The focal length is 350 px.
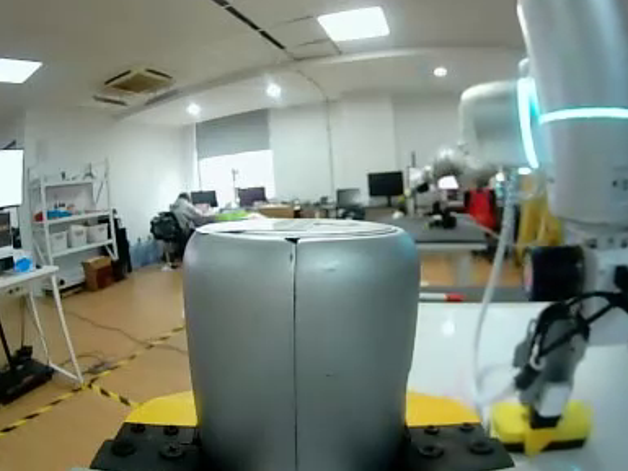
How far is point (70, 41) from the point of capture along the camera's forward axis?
2158 millimetres

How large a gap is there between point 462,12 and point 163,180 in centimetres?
491.7

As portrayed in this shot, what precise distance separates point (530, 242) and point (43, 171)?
5.975m

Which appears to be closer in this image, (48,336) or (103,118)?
(48,336)

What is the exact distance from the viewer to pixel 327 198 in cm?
503.8

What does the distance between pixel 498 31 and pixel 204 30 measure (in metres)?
2.929

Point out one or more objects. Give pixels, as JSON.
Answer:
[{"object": "probe", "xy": [300, 413]}]

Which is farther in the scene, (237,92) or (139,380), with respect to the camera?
(237,92)

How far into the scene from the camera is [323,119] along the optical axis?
4906 mm

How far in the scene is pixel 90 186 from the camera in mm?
4234

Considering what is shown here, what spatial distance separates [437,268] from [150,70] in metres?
3.955

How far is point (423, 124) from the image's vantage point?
451.6 centimetres

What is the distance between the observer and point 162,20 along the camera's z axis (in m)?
2.326

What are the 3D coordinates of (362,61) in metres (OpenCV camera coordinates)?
(0.582, -2.066, 3.692)

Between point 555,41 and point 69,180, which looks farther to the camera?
point 69,180

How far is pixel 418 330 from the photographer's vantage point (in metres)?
0.561

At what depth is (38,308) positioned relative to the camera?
299.4 cm

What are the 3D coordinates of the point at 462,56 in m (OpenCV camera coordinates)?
(1.739, -2.112, 3.392)
